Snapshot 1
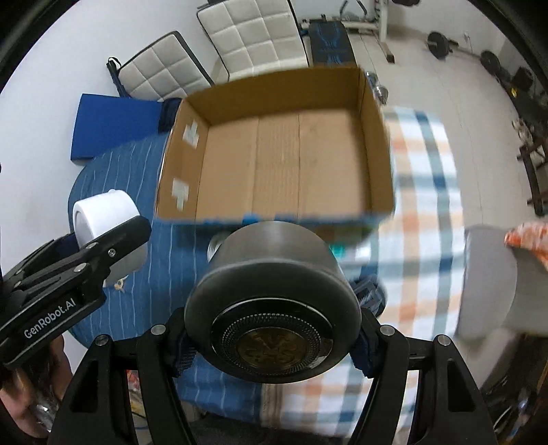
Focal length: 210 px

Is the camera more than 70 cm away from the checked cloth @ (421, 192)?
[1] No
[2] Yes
[1] No
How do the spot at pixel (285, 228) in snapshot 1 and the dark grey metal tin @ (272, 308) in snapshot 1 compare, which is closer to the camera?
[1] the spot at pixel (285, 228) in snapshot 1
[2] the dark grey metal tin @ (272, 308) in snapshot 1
[2] the dark grey metal tin @ (272, 308) in snapshot 1
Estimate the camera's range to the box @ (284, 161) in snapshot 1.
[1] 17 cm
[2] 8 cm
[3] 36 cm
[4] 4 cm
[3] 36 cm
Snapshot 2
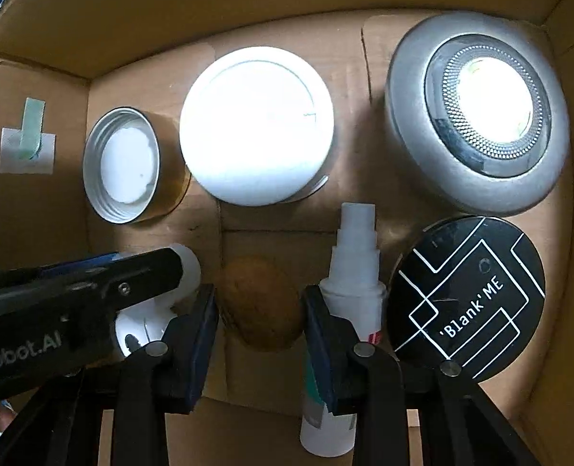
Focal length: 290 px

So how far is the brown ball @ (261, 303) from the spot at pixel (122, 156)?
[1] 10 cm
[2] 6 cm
[1] 10 cm
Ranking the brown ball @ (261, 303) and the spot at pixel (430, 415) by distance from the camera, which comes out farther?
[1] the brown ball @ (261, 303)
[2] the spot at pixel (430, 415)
[1] the brown ball @ (261, 303)
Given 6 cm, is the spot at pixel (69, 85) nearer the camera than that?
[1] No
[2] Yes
[1] No
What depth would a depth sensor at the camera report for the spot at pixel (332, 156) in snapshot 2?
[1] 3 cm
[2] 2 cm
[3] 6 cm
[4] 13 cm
[4] 13 cm
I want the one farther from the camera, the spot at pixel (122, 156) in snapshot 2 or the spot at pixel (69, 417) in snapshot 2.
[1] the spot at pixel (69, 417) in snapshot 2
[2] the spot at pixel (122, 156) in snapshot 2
[2] the spot at pixel (122, 156) in snapshot 2
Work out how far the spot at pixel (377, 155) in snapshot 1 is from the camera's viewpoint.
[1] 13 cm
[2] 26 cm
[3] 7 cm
[2] 26 cm
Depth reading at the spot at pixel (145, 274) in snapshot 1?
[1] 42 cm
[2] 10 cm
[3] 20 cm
[1] 42 cm
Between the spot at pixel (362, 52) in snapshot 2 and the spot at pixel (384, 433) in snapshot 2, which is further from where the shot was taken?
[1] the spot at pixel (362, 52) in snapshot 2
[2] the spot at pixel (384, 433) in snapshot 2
[1] the spot at pixel (362, 52) in snapshot 2
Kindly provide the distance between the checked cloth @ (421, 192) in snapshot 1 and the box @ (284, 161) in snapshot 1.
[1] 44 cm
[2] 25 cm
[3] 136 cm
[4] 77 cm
[2] 25 cm
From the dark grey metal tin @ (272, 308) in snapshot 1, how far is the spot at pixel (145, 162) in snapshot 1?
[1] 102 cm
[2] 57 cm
[2] 57 cm
